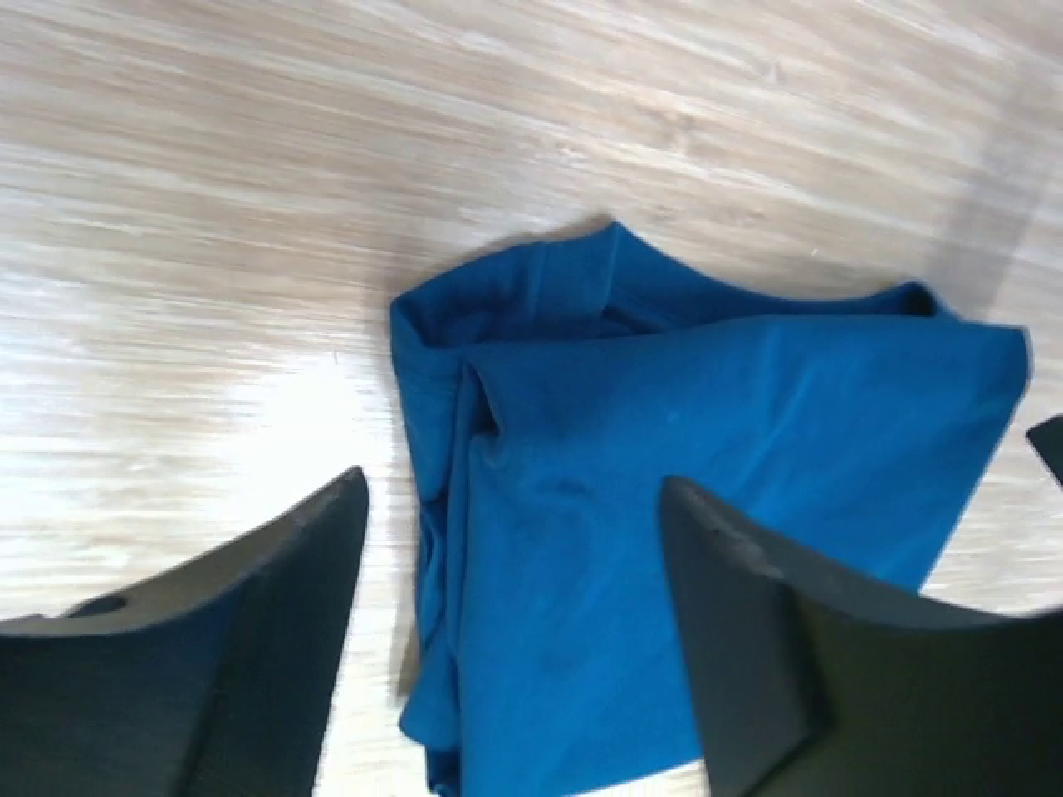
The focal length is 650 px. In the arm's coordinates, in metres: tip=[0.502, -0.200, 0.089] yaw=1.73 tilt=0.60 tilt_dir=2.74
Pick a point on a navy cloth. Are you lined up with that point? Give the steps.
Navy cloth: pixel (573, 372)
Where the gripper would land if it went straight down: (482, 433)
Gap right in the picture ≈ 0.028 m
Gap up in the picture ≈ 0.013 m
Picture right, in the arm's axes = (cos(yaw), sin(yaw)) = (cos(1.73), sin(1.73)) = (-0.159, 0.987)
Picture up, in the arm's axes = (-sin(yaw), cos(yaw)) = (-0.987, -0.159)
Move = gap right · picture right + gap up · picture up = 0.028 · (-0.159, 0.987) + 0.013 · (-0.987, -0.159) = (-0.017, 0.026) m
Target = tip + move = (0.502, -0.200) + (-0.017, 0.026) = (0.485, -0.174) m
Length of the move = √((-0.017)² + 0.026²) = 0.031 m
Lined up (within 0.02 m)? 0.031 ≥ 0.02, so no
